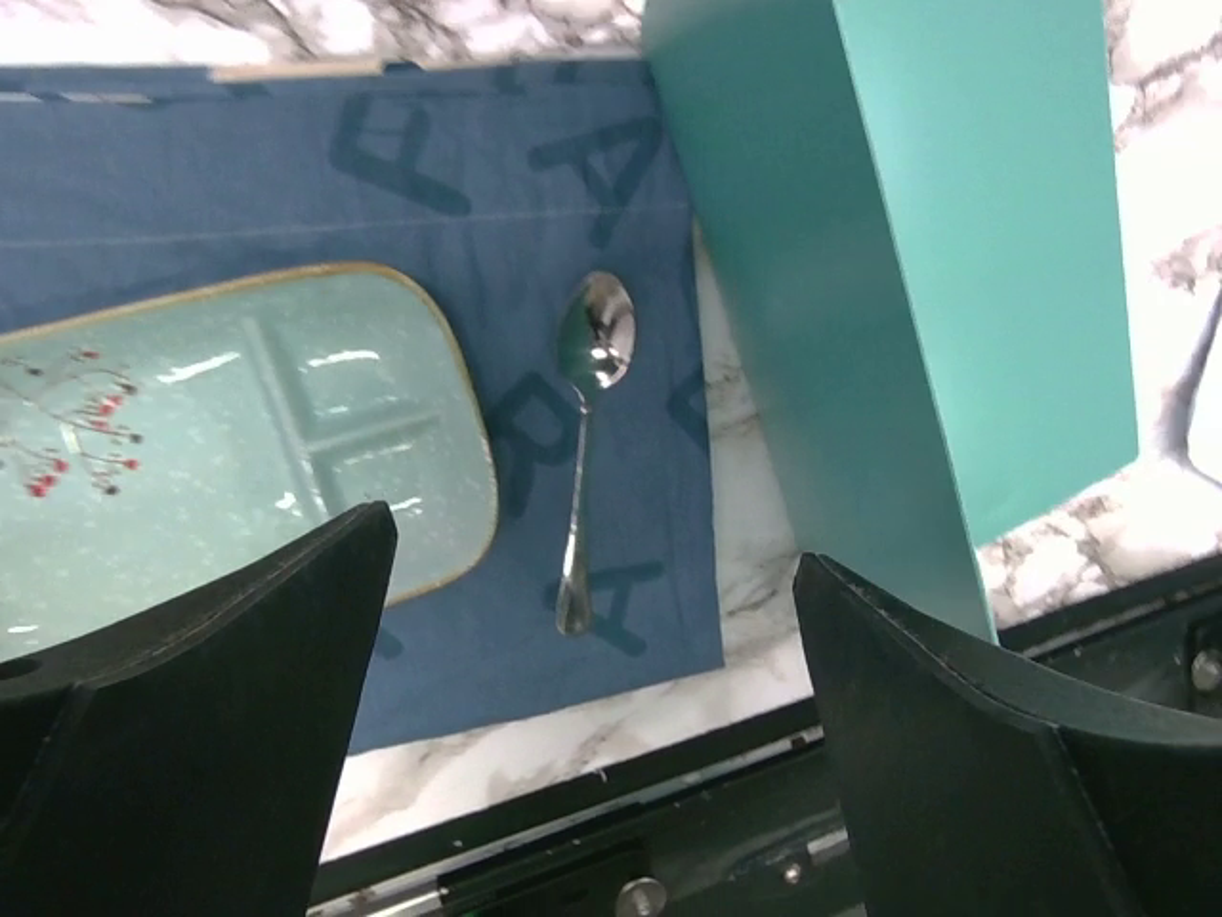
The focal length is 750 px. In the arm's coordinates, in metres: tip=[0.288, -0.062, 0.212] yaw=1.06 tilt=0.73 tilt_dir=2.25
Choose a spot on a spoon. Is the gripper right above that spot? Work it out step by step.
Spoon: pixel (610, 329)
Going straight down, the gripper lands at: (469, 433)
Offset right in the image ≈ 0.063 m
Offset up in the image ≈ 0.040 m
Image right, in the arm's axes = (cos(yaw), sin(yaw)) = (cos(1.06), sin(1.06)) = (0.489, 0.872)
Image up, in the arm's axes = (-sin(yaw), cos(yaw)) = (-0.872, 0.489)
Move = offset right · image right + offset up · image up = 0.063 · (0.489, 0.872) + 0.040 · (-0.872, 0.489) = (-0.004, 0.074) m
Target = tip + move = (0.288, -0.062) + (-0.004, 0.074) = (0.284, 0.012) m
Distance to move = √((-0.004)² + 0.074²) = 0.074 m
Lined up (within 0.02 m)? 0.074 ≥ 0.02, so no
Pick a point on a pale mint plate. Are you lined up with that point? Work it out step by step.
Pale mint plate: pixel (230, 440)
Going straight down, the gripper lands at: (469, 433)
Offset right in the image ≈ -0.091 m
Offset up in the image ≈ -0.001 m
Image right, in the arm's axes = (cos(yaw), sin(yaw)) = (cos(1.06), sin(1.06)) = (0.489, 0.872)
Image up, in the arm's axes = (-sin(yaw), cos(yaw)) = (-0.872, 0.489)
Move = offset right · image right + offset up · image up = -0.091 · (0.489, 0.872) + (-0.001) · (-0.872, 0.489) = (-0.044, -0.080) m
Target = tip + move = (0.288, -0.062) + (-0.044, -0.080) = (0.244, -0.142) m
Distance to move = √((-0.044)² + (-0.080)²) = 0.091 m
Lined up (within 0.02 m)? 0.091 ≥ 0.02, so no
